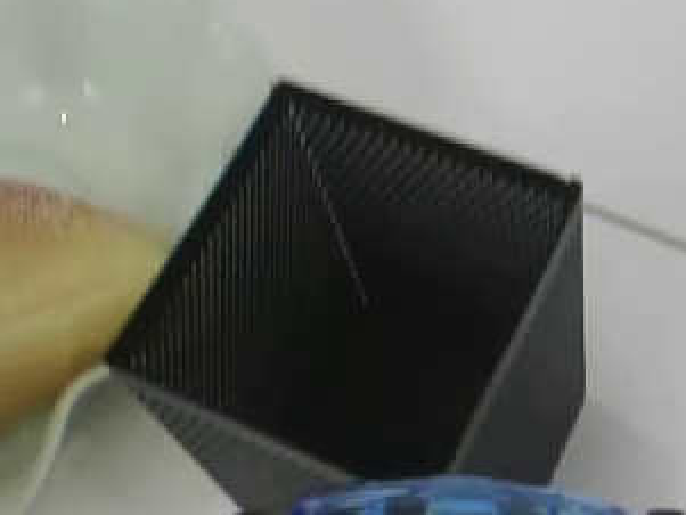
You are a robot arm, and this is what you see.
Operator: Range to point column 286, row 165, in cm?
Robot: I'd estimate 26.0 centimetres.
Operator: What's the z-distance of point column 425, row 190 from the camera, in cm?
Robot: Maybe 25.5 centimetres.
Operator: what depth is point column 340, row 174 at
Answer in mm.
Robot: Estimated at 268 millimetres.
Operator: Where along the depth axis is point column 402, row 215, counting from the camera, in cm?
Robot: Maybe 27.1 centimetres.
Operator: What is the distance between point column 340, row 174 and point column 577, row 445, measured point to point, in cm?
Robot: Around 10.4 centimetres, point to point.
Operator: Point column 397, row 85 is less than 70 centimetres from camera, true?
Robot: Yes.
